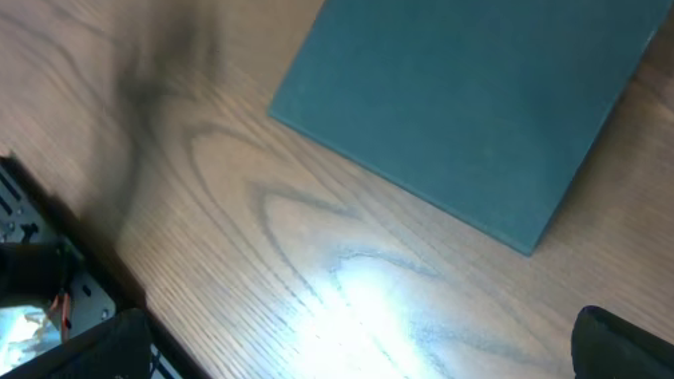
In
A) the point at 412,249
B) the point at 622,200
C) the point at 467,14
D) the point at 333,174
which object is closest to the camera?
the point at 467,14

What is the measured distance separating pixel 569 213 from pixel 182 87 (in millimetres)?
388

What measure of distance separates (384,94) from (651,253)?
20.6 cm

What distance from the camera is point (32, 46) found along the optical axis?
586mm

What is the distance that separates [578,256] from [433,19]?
0.621ft

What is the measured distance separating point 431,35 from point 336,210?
165 millimetres

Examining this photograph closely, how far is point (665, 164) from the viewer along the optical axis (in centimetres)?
28.1

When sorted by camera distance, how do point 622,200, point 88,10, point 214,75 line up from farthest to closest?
point 88,10
point 214,75
point 622,200

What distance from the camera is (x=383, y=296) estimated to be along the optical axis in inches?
13.65

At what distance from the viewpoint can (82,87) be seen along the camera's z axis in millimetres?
532

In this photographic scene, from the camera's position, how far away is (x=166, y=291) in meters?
0.44

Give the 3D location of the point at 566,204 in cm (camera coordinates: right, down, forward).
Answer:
(16.4, 1.1, 30.2)

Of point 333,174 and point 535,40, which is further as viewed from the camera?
point 333,174

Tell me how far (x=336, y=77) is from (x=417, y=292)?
0.17 m

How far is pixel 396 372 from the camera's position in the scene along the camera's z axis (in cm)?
33.4

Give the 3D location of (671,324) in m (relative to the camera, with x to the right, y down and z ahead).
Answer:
(0.215, 0.087, 0.268)

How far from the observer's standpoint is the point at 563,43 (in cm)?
24.0

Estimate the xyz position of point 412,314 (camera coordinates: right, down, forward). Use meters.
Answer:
(0.059, 0.096, 0.335)

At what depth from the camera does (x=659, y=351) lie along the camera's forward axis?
0.07m

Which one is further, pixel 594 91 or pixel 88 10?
pixel 88 10

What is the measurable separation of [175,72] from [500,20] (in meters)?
0.35

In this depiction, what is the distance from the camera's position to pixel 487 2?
0.857 ft

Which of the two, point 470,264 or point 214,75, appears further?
point 214,75
